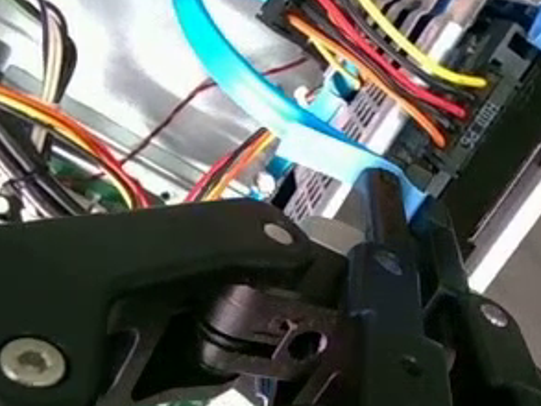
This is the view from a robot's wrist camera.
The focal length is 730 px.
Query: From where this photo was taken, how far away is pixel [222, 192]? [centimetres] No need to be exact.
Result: Around 26 cm.
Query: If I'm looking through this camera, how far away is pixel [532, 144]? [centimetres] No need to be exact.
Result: Around 17 cm.
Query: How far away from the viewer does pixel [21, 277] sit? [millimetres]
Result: Around 82 mm.
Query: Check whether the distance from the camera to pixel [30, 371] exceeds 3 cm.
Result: Yes.
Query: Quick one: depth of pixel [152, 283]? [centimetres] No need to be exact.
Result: Around 9 cm.
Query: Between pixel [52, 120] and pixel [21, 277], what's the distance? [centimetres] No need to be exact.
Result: Around 15 cm.
